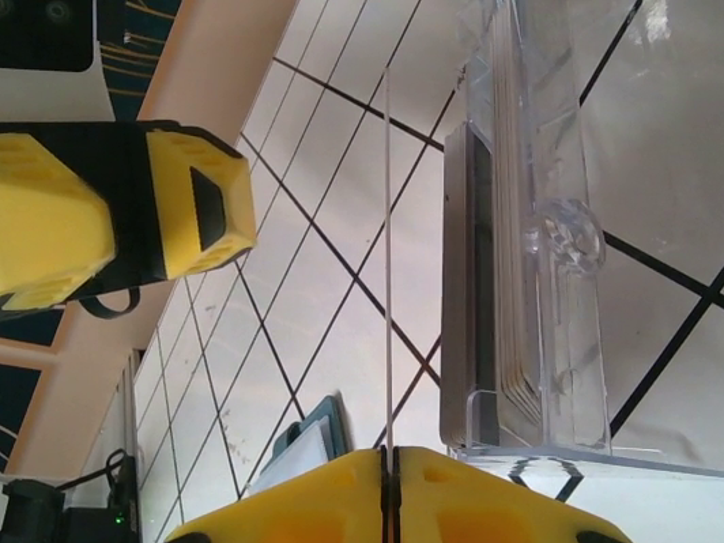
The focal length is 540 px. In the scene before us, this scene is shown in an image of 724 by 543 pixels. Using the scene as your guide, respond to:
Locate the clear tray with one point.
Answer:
(545, 221)

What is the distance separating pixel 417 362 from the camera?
28.6 cm

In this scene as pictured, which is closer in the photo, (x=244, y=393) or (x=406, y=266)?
(x=406, y=266)

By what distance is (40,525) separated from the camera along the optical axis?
0.54 meters

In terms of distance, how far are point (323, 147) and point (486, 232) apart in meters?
0.36

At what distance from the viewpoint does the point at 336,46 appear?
1.651ft

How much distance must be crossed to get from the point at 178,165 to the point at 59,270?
0.180ft

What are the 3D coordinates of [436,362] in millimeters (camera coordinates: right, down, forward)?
(38, 47, 274)

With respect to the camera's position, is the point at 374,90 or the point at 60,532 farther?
the point at 60,532

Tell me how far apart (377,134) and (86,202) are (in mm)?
271

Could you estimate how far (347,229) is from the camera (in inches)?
15.32

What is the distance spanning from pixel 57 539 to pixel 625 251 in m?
0.61

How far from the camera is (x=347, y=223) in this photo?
39.2cm

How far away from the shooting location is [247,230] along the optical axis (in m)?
0.19

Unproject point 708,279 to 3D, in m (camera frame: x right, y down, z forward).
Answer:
(0.116, 0.003, 0.175)

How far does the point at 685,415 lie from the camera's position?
169mm

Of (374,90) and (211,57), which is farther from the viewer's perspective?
(211,57)

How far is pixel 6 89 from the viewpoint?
202 mm
